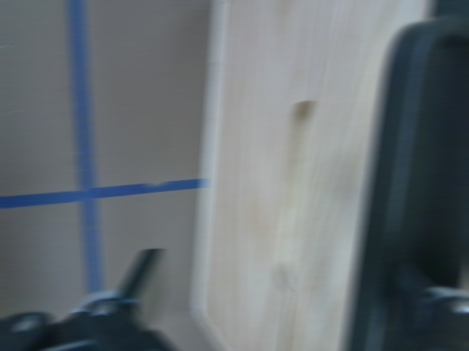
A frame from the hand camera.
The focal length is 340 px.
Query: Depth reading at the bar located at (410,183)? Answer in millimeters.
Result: 120 mm
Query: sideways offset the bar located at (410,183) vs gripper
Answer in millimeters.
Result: Right by 49 mm
